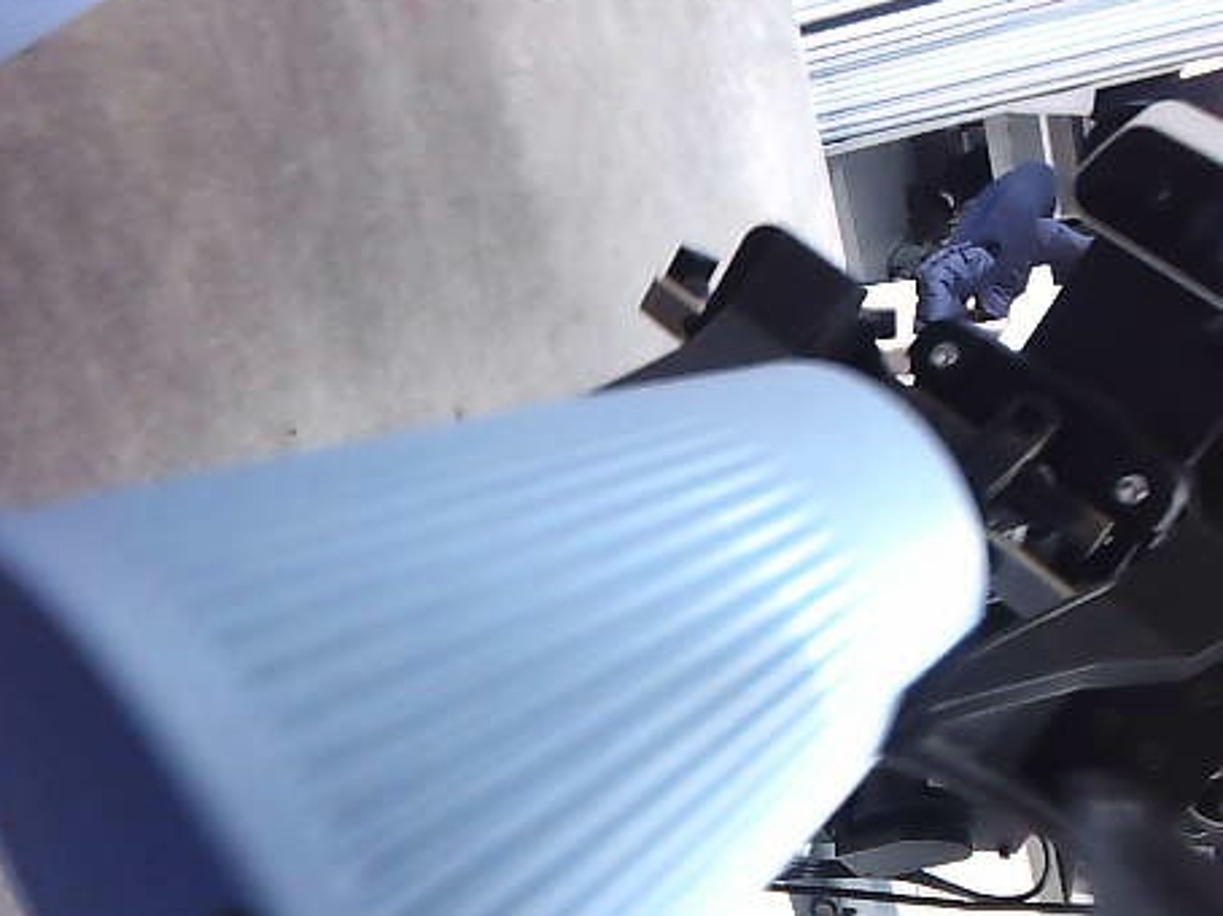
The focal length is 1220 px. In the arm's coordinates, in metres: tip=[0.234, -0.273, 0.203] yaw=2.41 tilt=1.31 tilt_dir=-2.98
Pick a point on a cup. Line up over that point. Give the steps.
Cup: pixel (507, 734)
Spot straight below the gripper: (763, 817)
Gap right in the image ≈ -0.033 m
Gap up in the image ≈ 0.000 m
Image right, in the arm's axes = (cos(yaw), sin(yaw)) = (cos(2.41), sin(2.41)) = (-0.744, 0.668)
Image up, in the arm's axes = (-sin(yaw), cos(yaw)) = (-0.668, -0.744)
Move = gap right * image right + gap up * image up = -0.033 * (-0.744, 0.668) + 0.000 * (-0.668, -0.744) = (0.025, -0.022) m
New position = tip + move = (0.234, -0.273) + (0.025, -0.022) = (0.259, -0.295) m
Length of the move = sqrt(0.025^2 + (-0.022)^2) = 0.033 m
Already lined up (within 0.02 m)? 0.033 >= 0.02, so no
